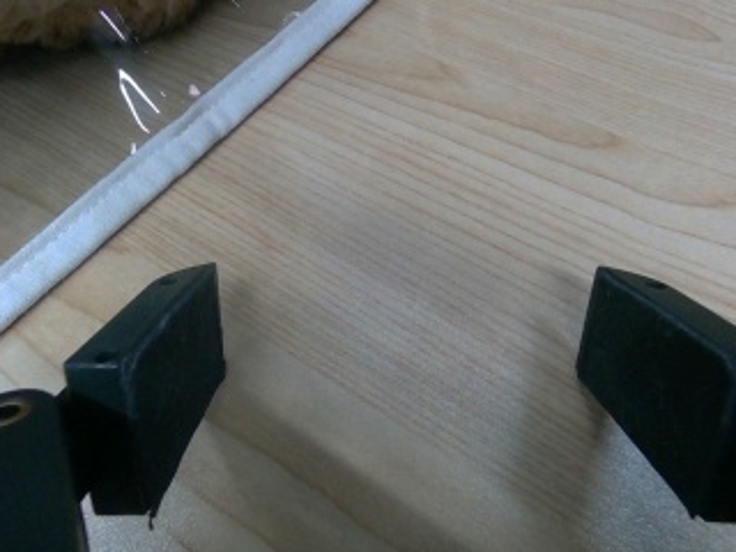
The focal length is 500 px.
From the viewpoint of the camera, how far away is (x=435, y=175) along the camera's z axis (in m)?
0.130

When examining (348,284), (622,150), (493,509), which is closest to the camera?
(493,509)

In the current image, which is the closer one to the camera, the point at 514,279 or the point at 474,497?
the point at 474,497

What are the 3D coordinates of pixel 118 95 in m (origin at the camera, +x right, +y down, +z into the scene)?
(-0.072, -0.052, 0.140)

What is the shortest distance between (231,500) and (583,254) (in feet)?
0.308

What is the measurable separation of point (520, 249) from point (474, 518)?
60mm

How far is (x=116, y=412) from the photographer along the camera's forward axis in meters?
0.060

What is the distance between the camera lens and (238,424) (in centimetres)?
9.9

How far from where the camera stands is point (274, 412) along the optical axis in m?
0.100

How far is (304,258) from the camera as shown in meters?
0.117

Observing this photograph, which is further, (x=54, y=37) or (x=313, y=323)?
(x=54, y=37)

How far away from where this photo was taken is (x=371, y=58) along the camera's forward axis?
150 millimetres

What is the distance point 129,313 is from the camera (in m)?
0.071

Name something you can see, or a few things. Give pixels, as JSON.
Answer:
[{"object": "clear bag", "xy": [150, 162]}]

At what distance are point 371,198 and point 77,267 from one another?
7.2cm

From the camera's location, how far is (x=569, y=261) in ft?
0.390

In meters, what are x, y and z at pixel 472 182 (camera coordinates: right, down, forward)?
(0.027, -0.024, 0.129)

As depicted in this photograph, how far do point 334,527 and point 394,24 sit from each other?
144 mm
